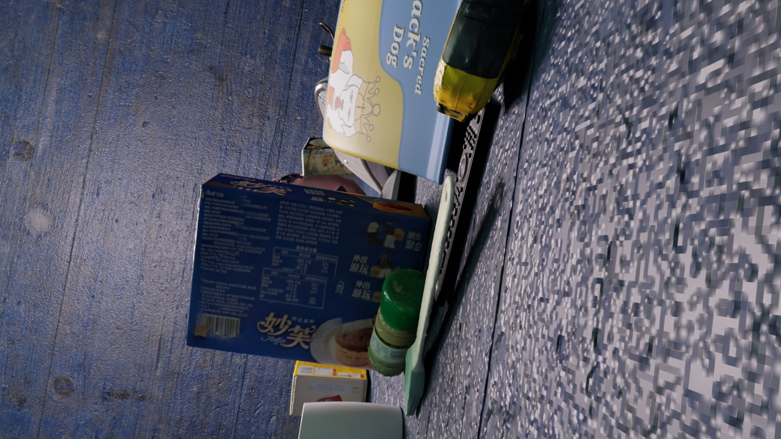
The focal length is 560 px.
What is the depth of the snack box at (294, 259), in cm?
53.3
